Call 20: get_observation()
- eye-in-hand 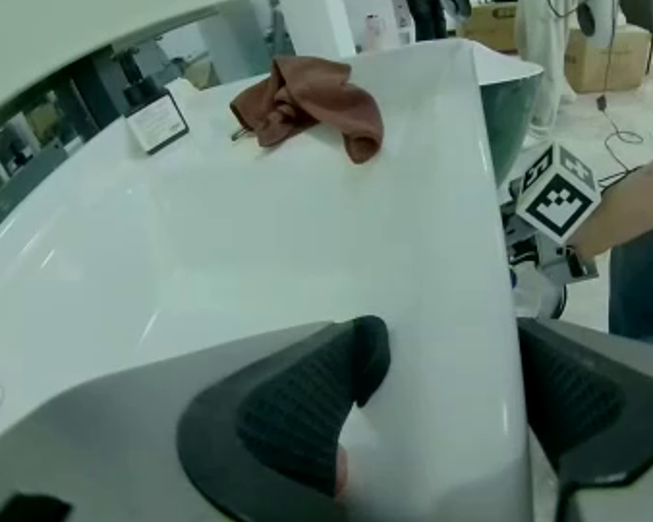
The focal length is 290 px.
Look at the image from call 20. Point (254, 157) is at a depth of 10.6 in.
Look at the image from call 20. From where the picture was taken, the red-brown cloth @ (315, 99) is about 9.1 in away.
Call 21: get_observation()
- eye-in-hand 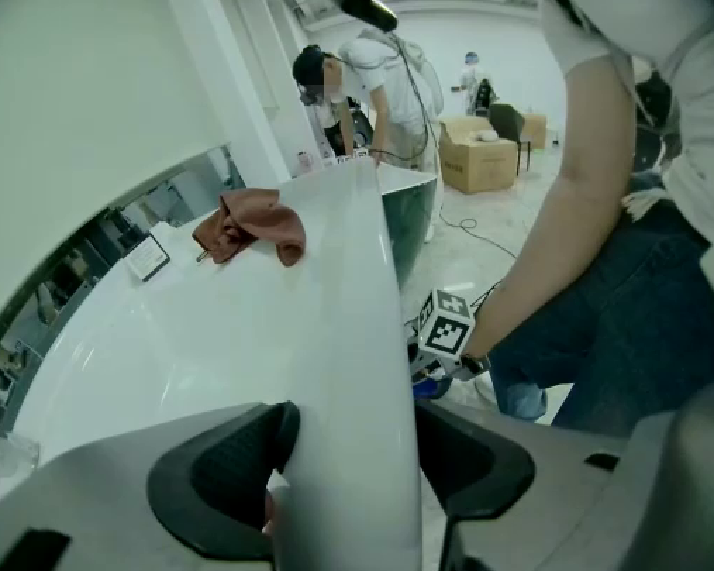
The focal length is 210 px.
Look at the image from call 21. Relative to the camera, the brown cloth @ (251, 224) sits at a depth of 8.7 in.
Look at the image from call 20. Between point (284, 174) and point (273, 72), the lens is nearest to point (284, 174).
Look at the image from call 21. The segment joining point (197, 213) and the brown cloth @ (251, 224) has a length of 54.0 in.
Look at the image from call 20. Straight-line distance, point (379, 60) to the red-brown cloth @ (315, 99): 5.1 in.
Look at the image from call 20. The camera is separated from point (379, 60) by 11.4 in.
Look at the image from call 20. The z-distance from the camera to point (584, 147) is 41.6 in.
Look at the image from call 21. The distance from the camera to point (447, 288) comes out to 46.9 in.
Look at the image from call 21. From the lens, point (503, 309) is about 10.7 in away.
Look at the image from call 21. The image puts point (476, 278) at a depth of 47.3 in.
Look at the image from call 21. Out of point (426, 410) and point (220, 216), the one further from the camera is point (220, 216).
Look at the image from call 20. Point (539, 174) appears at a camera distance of 8.8 in.
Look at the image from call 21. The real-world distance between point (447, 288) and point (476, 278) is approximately 8.2 in.
